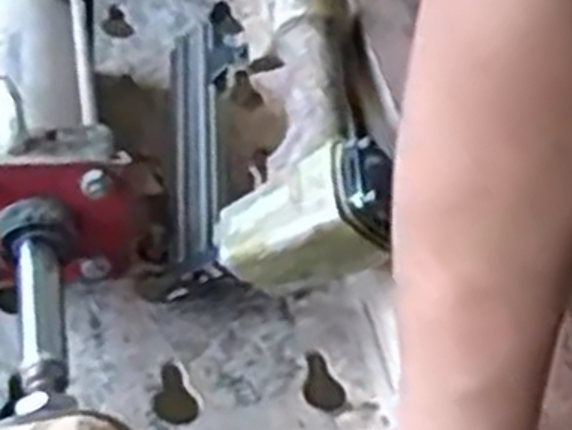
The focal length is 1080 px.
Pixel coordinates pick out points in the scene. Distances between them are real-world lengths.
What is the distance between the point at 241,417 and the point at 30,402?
135 mm

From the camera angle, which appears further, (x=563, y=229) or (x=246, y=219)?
(x=246, y=219)

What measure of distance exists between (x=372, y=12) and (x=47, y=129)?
0.228 metres

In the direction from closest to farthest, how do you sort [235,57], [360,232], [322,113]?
[360,232], [322,113], [235,57]

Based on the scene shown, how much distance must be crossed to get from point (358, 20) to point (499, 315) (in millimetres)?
346

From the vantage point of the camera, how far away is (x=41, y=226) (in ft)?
1.985

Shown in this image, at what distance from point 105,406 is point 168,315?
0.236 feet

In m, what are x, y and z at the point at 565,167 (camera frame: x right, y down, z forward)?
(0.094, -0.016, 0.371)

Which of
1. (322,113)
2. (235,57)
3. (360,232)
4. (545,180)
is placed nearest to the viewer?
(545,180)

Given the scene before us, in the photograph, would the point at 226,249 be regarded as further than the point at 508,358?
Yes

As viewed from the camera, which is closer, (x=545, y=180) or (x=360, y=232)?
(x=545, y=180)

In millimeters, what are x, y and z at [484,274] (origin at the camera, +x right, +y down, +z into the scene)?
(71, 21, 393)

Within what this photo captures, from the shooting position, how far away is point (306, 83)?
0.649 m

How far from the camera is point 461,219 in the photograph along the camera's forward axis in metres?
0.383

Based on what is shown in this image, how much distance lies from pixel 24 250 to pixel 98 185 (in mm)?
55

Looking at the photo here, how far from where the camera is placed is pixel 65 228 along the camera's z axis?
61.1 centimetres

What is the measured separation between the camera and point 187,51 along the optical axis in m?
0.775

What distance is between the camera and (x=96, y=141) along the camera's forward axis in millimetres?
617

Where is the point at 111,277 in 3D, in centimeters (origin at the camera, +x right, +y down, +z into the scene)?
(-11.1, 4.0, 68.2)

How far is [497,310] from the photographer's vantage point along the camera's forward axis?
39.9 centimetres

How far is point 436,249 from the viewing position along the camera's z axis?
393mm

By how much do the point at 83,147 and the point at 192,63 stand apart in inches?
6.69

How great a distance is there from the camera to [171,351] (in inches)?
25.49
